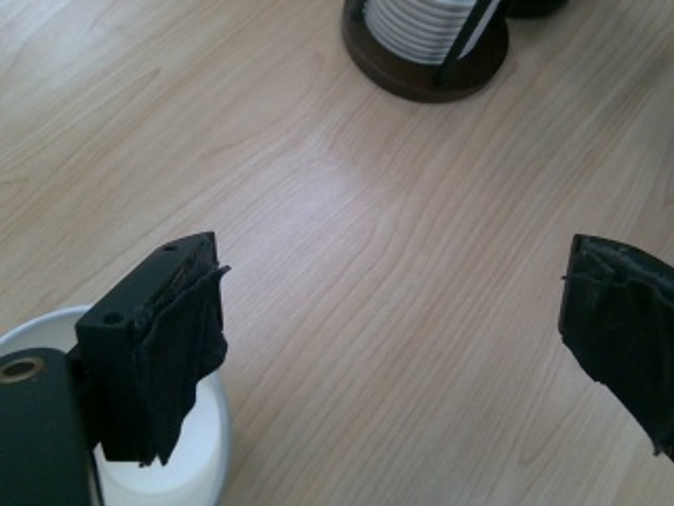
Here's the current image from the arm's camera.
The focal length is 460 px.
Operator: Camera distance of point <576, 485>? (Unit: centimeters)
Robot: 22.0cm
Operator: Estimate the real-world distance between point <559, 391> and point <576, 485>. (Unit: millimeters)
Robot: 45mm
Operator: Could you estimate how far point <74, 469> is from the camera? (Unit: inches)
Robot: 1.9in
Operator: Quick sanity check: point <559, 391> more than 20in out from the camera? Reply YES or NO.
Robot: NO
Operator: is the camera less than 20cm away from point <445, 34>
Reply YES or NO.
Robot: NO
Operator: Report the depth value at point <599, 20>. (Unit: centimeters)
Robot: 32.1cm
